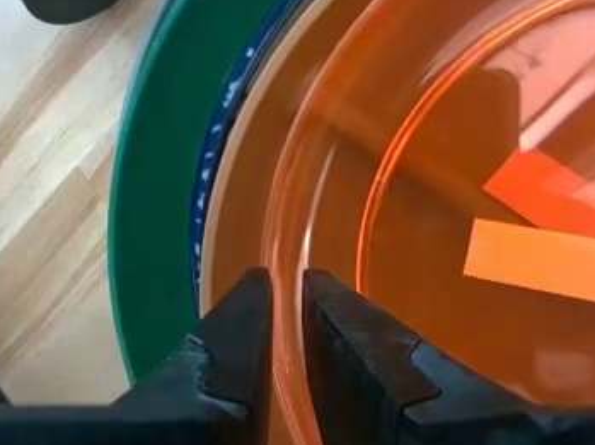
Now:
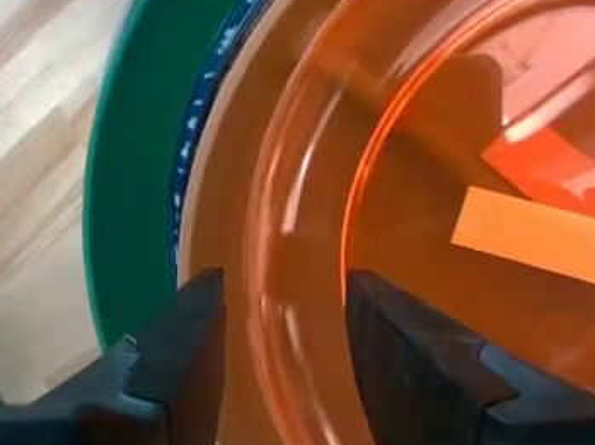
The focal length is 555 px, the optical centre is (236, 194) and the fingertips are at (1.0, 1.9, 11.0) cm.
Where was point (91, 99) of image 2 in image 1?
[108, 157]
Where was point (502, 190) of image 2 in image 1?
[507, 219]
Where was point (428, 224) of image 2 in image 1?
[438, 258]
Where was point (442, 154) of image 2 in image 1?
[446, 186]
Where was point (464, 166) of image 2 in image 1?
[468, 197]
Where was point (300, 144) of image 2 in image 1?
[305, 194]
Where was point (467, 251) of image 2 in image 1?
[480, 282]
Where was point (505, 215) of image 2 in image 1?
[513, 244]
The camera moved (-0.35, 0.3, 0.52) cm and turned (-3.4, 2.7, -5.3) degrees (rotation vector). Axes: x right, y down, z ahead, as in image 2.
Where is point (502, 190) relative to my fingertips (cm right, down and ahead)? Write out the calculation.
In image 1: (507, 219)
Lens distortion: small
With the camera's turn undone = (507, 219) rotated by (3.4, -2.7, 5.3) degrees = (473, 209)
Disparity in x = 473 - 502 = -29 px
Pixels from centre = 473 - 236 = 237 px
Depth = (focal length * move right - pixels from centre * move ahead) / disparity = (555 * (-0.35) - 237 * 0.52) / (-29) = (-194.25 - 123.24) / (-29) = -317.49 / (-29) = 10.9 cm
Right of the camera = (x - centre x) * depth / focal length = (502 - 236) * 10.9 / 555 = 5.2 cm
Down from the camera = (y - centre y) * depth / focal length = (190 - 194) * 10.9 / 555 = -0.1 cm
From the fingertips = (right, down, depth) - fingertips = (5.2, -0.1, 10.9) - (1.0, 1.9, 11.0) = (4.2, -2.0, -0.1) cm
Would the fingertips close on that exact spot? no
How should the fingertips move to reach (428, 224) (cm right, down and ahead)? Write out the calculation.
In image 1: (438, 258)
Lens distortion: small
With the camera's turn undone = (438, 258) rotated by (3.4, -2.7, 5.3) degrees = (403, 241)
Disparity in x = 403 - 428 = -25 px
Pixels from centre = 403 - 236 = 167 px
Depth = (focal length * move right - pixels from centre * move ahead) / disparity = (555 * (-0.35) - 167 * 0.52) / (-25) = (-194.25 - 86.84) / (-25) = -281.09 / (-25) = 11.2 cm
Right of the camera = (x - centre x) * depth / focal length = (428 - 236) * 11.2 / 555 = 3.9 cm
Down from the camera = (y - centre y) * depth / focal length = (224 - 194) * 11.2 / 555 = 0.6 cm
From the fingertips = (right, down, depth) - fingertips = (3.9, 0.6, 11.2) - (1.0, 1.9, 11.0) = (2.9, -1.3, 0.2) cm
Would the fingertips close on that exact spot? maybe
